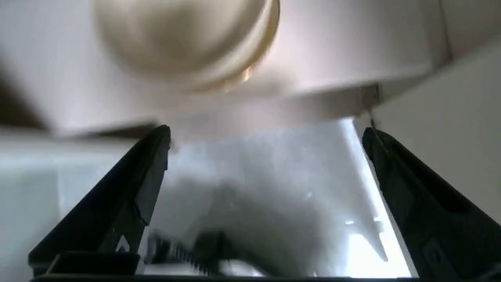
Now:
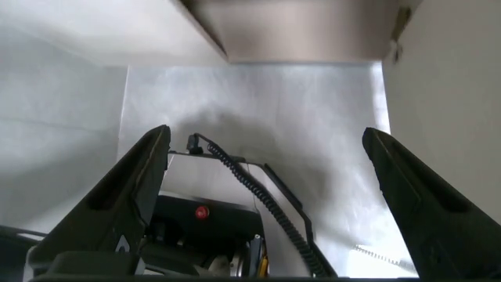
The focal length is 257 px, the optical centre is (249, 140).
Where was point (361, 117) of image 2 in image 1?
[342, 172]
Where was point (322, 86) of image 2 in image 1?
[292, 147]
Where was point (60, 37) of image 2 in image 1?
out of view
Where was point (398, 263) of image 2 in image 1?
out of view
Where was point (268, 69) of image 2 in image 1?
[226, 140]
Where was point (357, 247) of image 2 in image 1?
out of view
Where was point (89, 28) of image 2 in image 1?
out of view
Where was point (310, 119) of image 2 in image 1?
[287, 186]
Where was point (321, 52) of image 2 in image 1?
[284, 124]
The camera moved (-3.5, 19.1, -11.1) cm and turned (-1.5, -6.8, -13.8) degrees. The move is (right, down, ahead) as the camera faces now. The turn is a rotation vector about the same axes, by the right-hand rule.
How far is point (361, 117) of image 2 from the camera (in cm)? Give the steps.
Same point in image 1: (342, 172)
Lens distortion: small
With the camera's turn undone = (342, 172) rotated by (1.5, 6.8, 13.8) degrees = (367, 193)
Shift in y = 193 - 117 = 76 px
Pixels from centre = 193 - 140 = 53 px
Depth = (focal length * move down - pixels from centre * move ahead) / shift = (257 * 19.1 - 53 * (-11.1)) / 76 = (4908.7 - (-588.3)) / 76 = 5497 / 76 = 72.3 cm
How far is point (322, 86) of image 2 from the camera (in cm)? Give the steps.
Same point in image 1: (292, 147)
Lens distortion: small
With the camera's turn undone = (292, 147) rotated by (1.5, 6.8, 13.8) degrees = (322, 154)
Shift in y = 154 - 86 = 68 px
Pixels from centre = 154 - 140 = 14 px
Depth = (focal length * move down - pixels from centre * move ahead) / shift = (257 * 19.1 - 14 * (-11.1)) / 68 = (4908.7 - (-155.4)) / 68 = 5064.1 / 68 = 74.5 cm
